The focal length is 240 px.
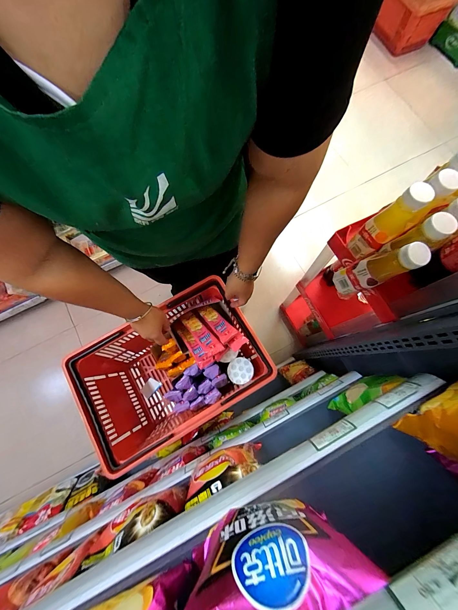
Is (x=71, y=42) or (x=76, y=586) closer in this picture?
(x=71, y=42)

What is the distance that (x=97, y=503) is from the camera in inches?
25.24

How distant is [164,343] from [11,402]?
130.9 centimetres

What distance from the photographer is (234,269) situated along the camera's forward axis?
513mm

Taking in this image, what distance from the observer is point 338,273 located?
0.539 m

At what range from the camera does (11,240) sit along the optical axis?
0.864 ft

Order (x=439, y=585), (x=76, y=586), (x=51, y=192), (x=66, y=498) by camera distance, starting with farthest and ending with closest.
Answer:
(x=66, y=498) → (x=76, y=586) → (x=51, y=192) → (x=439, y=585)

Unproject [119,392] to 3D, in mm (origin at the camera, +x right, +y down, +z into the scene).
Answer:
(-342, 275, 760)

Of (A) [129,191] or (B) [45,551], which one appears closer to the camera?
(A) [129,191]

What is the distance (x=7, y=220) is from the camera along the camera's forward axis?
252 millimetres

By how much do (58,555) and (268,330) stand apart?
103.5 centimetres

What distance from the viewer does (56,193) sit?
0.209m

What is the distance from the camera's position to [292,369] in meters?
1.002

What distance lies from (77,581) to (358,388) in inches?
21.44

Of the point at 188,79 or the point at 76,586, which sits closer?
the point at 188,79

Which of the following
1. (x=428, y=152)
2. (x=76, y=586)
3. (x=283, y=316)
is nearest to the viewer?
(x=76, y=586)

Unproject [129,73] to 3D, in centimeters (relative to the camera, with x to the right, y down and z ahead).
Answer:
(-5.4, -12.5, 13.1)

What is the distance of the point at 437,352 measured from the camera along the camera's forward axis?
0.431m

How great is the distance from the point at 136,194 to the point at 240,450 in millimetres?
468

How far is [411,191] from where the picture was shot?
38.9 cm

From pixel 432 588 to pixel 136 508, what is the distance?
442 mm

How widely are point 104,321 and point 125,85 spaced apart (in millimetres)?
1386

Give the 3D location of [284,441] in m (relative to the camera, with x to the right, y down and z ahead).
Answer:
(0.119, 0.291, 0.515)
